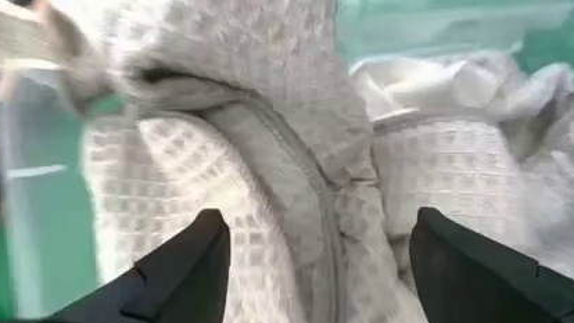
What depth would a depth sensor at the camera report for point x=555, y=24 in cm? Just the number. -> 28.4
What depth would a depth sensor at the camera report for point x=462, y=305 in cm? Just the number. -> 8.2
What depth would a depth sensor at the camera report for point x=559, y=28 in cm? Just the number. -> 28.4
What depth would a depth sensor at the camera report for point x=189, y=275 in cm? Just the number. -> 7.1
What depth would a depth sensor at the camera report for point x=480, y=100 in cm? Just the number. -> 18.8
What depth would a depth sensor at the camera report for point x=438, y=266 in cm? Just the number. -> 9.0
Guess how far point x=556, y=126 is from the lens. Measure in cm. Just the number. -> 19.7
Length of the straight line joining point x=555, y=24 and point x=462, y=305 in cm? Just the number. -> 26.9
